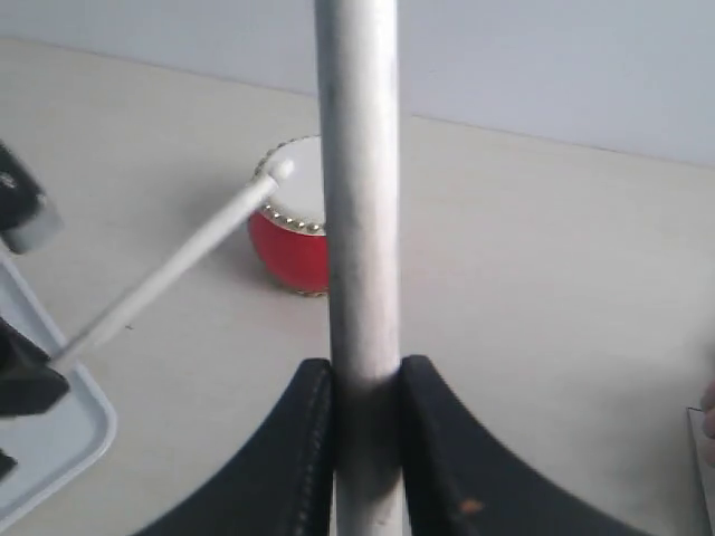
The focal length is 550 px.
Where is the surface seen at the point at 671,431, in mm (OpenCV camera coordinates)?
(260, 152, 456)

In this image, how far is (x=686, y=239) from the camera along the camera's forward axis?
592mm

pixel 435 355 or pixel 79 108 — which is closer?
pixel 435 355

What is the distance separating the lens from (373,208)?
9.2cm

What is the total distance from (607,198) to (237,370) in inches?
17.51

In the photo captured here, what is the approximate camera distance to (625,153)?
0.676 meters

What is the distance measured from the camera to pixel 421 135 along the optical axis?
0.686m

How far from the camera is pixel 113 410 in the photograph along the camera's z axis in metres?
0.447

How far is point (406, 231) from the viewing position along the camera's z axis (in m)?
0.582

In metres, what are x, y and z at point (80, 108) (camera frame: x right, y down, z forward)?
(-0.342, -0.172, 0.693)

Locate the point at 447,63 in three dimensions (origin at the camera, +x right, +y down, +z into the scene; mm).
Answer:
(106, -212, 638)

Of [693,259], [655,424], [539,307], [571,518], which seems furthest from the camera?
[693,259]

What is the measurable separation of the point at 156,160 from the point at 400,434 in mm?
599

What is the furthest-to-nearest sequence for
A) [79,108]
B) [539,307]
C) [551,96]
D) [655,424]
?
[79,108] → [551,96] → [539,307] → [655,424]

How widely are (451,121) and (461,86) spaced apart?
53 mm

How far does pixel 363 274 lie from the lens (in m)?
0.095

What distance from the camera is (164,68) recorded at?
2.470 ft

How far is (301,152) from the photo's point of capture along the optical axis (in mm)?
499

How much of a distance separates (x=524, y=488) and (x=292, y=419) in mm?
37

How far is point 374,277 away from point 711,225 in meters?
0.640

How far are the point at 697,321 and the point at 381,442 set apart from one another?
1.742ft

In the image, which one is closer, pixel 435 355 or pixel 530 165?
pixel 435 355

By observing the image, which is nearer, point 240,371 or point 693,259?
point 240,371
